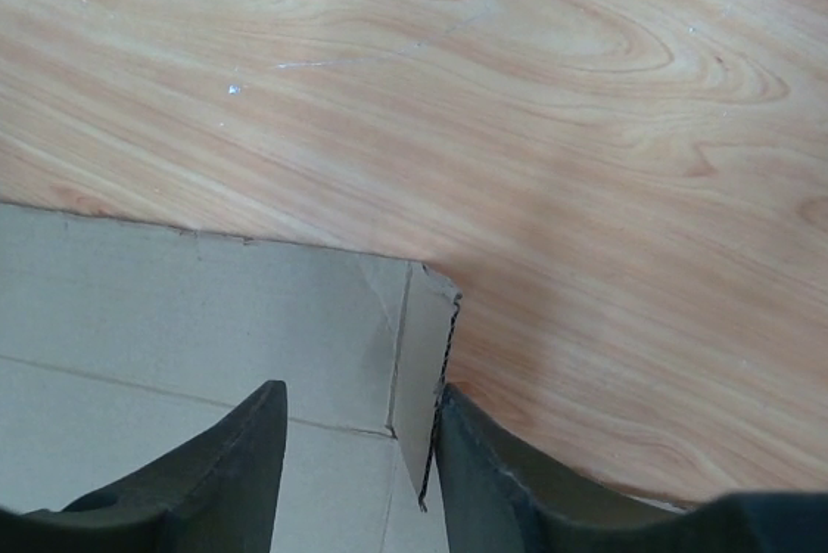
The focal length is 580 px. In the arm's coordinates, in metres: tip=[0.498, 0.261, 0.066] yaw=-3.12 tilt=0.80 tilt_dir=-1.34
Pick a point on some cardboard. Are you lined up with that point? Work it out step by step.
Cardboard: at (71, 345)
Spot straight below the gripper: (373, 366)
Error right in the picture ≈ -0.117 m
Error up in the picture ≈ 0.004 m
Picture right, in the arm's axes = (cos(yaw), sin(yaw)) = (cos(-3.12), sin(-3.12)) = (-1.000, -0.022)
Picture up, in the arm's axes = (-sin(yaw), cos(yaw)) = (0.022, -1.000)
Move = error right × picture right + error up × picture up = -0.117 × (-1.000, -0.022) + 0.004 × (0.022, -1.000) = (0.117, -0.001) m
New position = tip + move = (0.498, 0.261) + (0.117, -0.001) = (0.615, 0.260) m
Distance to move = √(0.117² + (-0.001)²) = 0.117 m
Lined up (within 0.02 m)? 0.117 ≥ 0.02, so no
